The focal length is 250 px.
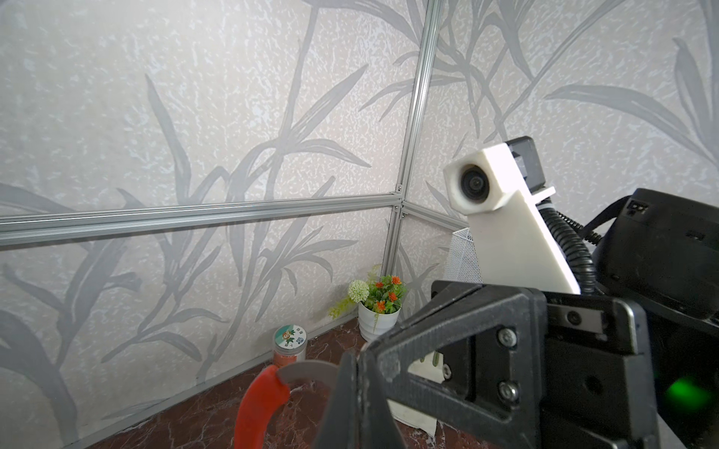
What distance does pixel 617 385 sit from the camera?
9.6 centimetres

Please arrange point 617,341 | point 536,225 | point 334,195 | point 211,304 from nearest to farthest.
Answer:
point 617,341, point 536,225, point 211,304, point 334,195

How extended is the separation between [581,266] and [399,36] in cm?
73.5

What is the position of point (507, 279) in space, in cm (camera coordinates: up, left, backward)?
(-3.2, -9.1, -15.2)

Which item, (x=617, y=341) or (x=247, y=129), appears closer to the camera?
(x=617, y=341)

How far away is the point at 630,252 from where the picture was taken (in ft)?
0.487

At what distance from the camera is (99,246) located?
412mm

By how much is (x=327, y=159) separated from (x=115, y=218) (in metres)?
0.421

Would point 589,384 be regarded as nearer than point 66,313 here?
Yes

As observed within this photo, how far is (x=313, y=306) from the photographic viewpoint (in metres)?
0.775

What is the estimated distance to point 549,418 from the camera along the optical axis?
0.109 meters

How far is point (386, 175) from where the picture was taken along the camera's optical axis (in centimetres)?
81.0

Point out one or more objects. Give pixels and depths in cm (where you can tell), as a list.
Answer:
- small jar [289, 344]: 60.0 cm
- keyring [307, 369]

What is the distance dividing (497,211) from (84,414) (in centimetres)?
74.6

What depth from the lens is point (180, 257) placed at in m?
0.495

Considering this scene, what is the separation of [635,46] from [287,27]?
2.114 ft

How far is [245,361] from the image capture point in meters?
0.656

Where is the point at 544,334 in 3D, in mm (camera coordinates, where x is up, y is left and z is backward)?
(-48, -86, -116)
